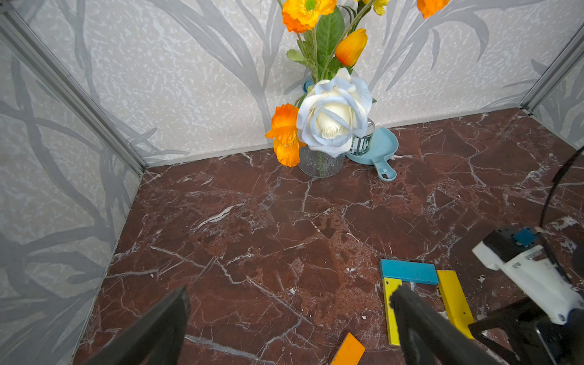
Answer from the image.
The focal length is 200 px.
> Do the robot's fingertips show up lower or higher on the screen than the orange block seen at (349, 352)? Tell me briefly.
In the image, the robot's fingertips appear higher than the orange block seen at (349, 352).
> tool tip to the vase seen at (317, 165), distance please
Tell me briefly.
Approximately 41.3 cm.
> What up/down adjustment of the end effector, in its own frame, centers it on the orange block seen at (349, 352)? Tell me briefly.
Move the gripper 26.0 cm down.
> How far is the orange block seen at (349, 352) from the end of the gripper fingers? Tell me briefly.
29.2 cm.
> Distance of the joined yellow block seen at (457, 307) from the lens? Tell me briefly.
Somewhere near 32.3 cm.
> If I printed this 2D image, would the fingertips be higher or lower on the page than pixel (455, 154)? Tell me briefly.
In the 2D image, the fingertips appear lower than pixel (455, 154).
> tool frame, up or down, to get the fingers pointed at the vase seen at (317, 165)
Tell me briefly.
It's down.
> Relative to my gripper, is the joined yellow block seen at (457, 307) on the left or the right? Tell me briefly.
Right, I think.
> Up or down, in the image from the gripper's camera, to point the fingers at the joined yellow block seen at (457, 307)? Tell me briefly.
The gripper should go down.
